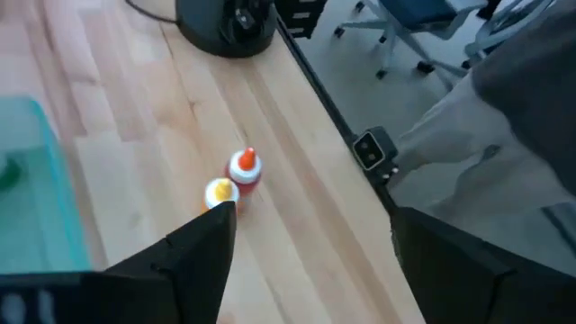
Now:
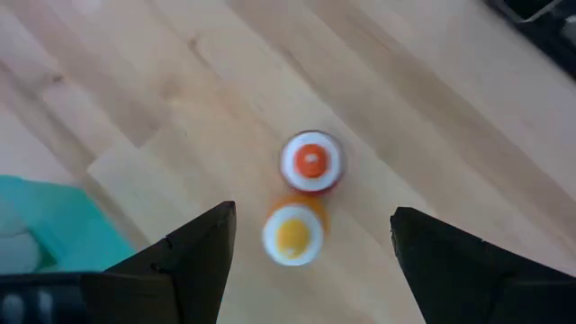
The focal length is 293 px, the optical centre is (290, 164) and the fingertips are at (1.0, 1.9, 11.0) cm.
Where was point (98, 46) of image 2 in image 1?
[133, 79]
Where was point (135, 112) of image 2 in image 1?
[135, 122]
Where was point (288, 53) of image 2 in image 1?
[245, 134]
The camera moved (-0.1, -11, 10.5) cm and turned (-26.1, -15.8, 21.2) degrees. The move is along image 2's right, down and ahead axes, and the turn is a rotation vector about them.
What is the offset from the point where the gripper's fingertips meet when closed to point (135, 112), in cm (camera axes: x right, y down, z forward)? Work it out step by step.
Same point in image 1: (135, 122)
Lens distortion: small
With the camera's turn undone = (135, 122) rotated by (26.1, 15.8, -21.2) degrees = (184, 33)
Shift in y = 33 - 112 = -79 px
Pixels from centre = 33 - 164 = -131 px
Depth = (focal length × move down - pixels from centre × move ahead) / shift = (293 × (-11) - (-131) × 10.5) / (-79) = (-3223 - (-1375.5)) / (-79) = -1847.5 / (-79) = 23.4 cm
Right of the camera ≈ -12.6 cm
Down from the camera ≈ -4.2 cm
From the fingertips = (right, down, depth) - fingertips = (-12.6, -4.2, 23.4) - (1.0, 1.9, 11.0) = (-13.6, -6.1, 12.4) cm
Between the fingers? no
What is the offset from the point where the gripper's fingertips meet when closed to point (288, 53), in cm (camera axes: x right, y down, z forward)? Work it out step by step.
Same point in image 1: (245, 134)
Lens distortion: small
With the camera's turn undone = (245, 134) rotated by (26.1, 15.8, -21.2) degrees = (289, -8)
Shift in y = -8 - 53 = -61 px
Pixels from centre = -8 - 164 = -172 px
Depth = (focal length × move down - pixels from centre × move ahead) / shift = (293 × (-11) - (-172) × 10.5) / (-61) = (-3223 - (-1806)) / (-61) = -1417 / (-61) = 23.2 cm
Right of the camera = (x - centre x) × depth / focal length = (288 - 290) × 23.2 / 293 = -0.2 cm
Down from the camera = (y - centre y) × depth / focal length = (53 - 164) × 23.2 / 293 = -8.8 cm
From the fingertips = (right, down, depth) - fingertips = (-0.2, -8.8, 23.2) - (1.0, 1.9, 11.0) = (-1.2, -10.7, 12.2) cm
Between the fingers? no
